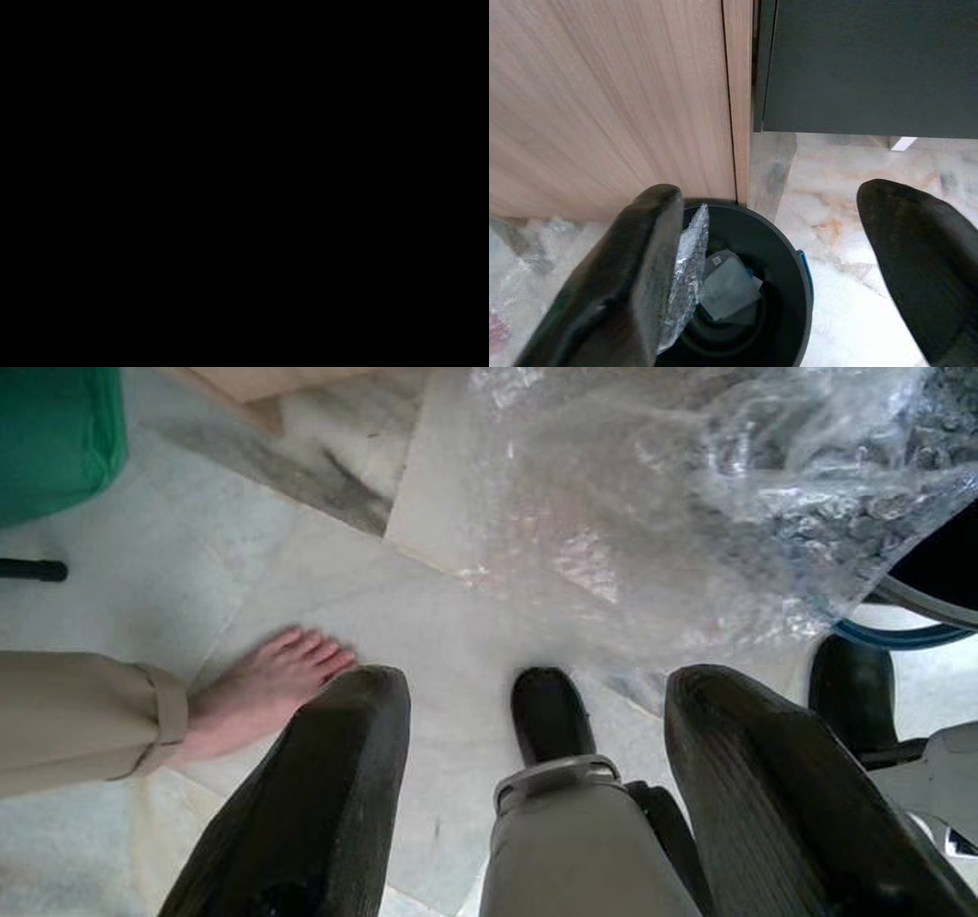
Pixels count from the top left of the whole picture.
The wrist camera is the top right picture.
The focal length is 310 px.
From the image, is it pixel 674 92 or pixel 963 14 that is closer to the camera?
pixel 674 92

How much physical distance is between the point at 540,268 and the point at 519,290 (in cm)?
6.2

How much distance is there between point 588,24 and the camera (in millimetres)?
179

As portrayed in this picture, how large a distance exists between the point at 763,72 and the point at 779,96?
0.180 ft

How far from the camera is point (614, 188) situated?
1.461 feet

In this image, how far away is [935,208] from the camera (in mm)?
70

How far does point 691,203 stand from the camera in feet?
1.588

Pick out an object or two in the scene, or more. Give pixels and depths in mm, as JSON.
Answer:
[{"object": "bin", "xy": [794, 263], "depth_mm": 441}, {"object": "small grey scrap", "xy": [727, 288], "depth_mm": 666}]

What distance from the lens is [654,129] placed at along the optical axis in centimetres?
28.3

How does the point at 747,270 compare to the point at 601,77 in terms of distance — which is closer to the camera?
the point at 601,77

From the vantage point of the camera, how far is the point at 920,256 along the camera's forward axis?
2.74 inches

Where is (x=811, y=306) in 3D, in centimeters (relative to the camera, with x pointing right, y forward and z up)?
(10.7, 40.8, -16.9)

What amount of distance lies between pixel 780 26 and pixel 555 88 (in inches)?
9.97

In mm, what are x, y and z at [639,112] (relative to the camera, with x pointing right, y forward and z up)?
(-76, 258, 56)

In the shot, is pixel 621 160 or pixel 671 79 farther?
pixel 621 160

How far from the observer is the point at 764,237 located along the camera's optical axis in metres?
0.508

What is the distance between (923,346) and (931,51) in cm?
40.4

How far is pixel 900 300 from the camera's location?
0.258 feet
